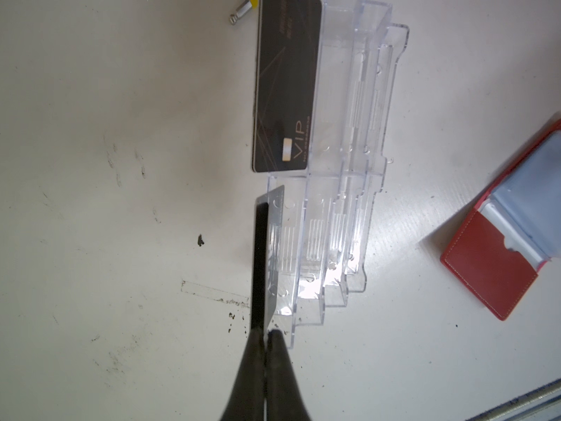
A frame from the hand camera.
Query: Camera distance of the surface at <486, 180> in cm?
Result: 23.5
Query: I need to know if the surface at <83, 25> is closer than 11 cm to the camera.
Result: no
Query: Depth to the surface at <339, 331>, please. (Unit: cm)
Result: 26.2
Query: What's the length of the vector from the surface at <83, 25> to the surface at <486, 180> in cm?
Result: 37.6
Query: The surface at <356, 215> is how far from the camera in cm?
Result: 23.3
Query: is the camera less than 10 cm away from the surface at <376, 58>
Result: no
Query: Quick sanity check: the surface at <14, 167> more than 41 cm out from the camera?
Result: no
